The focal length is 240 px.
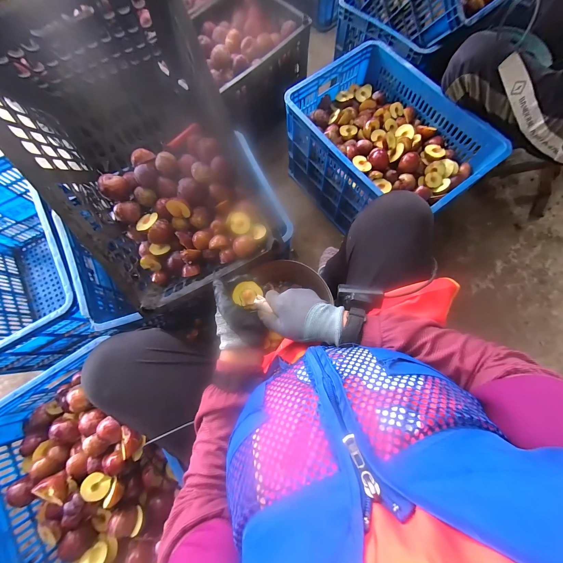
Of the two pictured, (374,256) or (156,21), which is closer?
(374,256)

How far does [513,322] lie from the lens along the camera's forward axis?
0.774 metres

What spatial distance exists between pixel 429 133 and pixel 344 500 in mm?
929

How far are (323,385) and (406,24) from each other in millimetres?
1057

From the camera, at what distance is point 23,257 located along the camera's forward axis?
0.826 meters

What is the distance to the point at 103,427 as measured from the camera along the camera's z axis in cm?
50.2

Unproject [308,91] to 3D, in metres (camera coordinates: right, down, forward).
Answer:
(0.082, -0.574, 0.735)

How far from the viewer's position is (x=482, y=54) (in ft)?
1.794

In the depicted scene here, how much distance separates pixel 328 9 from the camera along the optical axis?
1119 mm

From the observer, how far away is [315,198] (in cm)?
93.6

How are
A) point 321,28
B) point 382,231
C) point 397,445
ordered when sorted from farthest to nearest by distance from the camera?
point 321,28, point 382,231, point 397,445

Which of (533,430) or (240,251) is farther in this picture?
(240,251)

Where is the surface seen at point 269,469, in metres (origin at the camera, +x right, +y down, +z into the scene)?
(-0.010, 0.160, 0.207)

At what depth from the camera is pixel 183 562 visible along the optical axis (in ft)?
0.699

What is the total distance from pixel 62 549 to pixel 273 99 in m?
1.360

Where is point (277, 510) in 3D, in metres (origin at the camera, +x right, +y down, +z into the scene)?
(-0.003, 0.167, 0.177)

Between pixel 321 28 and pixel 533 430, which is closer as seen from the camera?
pixel 533 430

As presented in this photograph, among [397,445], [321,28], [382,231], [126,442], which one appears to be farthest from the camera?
[321,28]

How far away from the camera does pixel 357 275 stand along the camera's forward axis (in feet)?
1.546

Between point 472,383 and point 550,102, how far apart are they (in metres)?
0.719

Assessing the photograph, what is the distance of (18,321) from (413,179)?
127.4cm

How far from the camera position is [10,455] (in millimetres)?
528

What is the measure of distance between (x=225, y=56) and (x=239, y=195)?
1.872 ft
